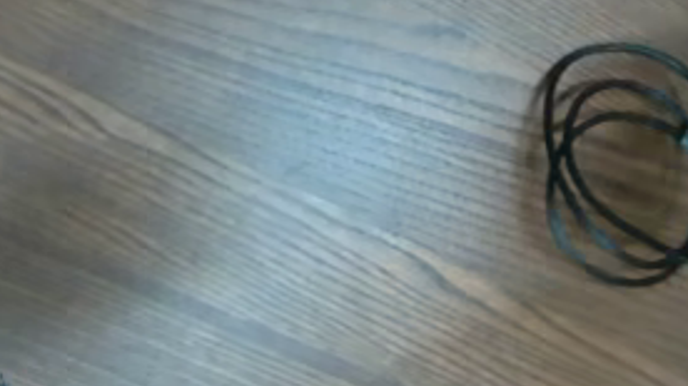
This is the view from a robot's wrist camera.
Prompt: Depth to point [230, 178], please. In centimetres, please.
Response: 42 centimetres

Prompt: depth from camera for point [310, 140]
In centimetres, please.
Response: 43 centimetres

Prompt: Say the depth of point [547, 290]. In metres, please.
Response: 0.47 metres

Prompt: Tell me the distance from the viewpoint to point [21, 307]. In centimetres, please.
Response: 40 centimetres

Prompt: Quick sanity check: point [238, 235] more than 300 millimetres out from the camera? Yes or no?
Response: yes

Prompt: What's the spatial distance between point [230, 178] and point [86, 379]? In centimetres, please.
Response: 12 centimetres

